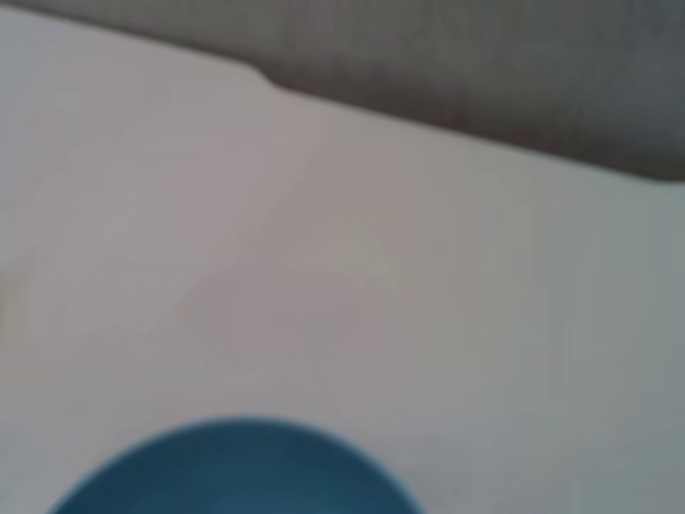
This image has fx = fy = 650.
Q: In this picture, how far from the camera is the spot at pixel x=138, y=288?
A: 38 centimeters
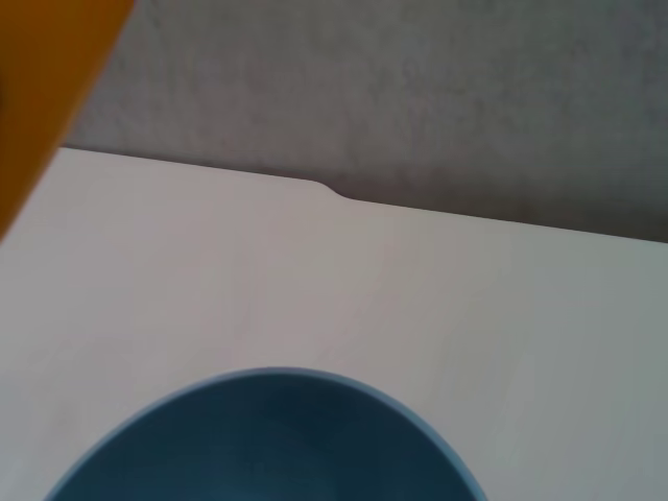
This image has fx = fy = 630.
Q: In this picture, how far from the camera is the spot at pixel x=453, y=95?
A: 51 centimeters
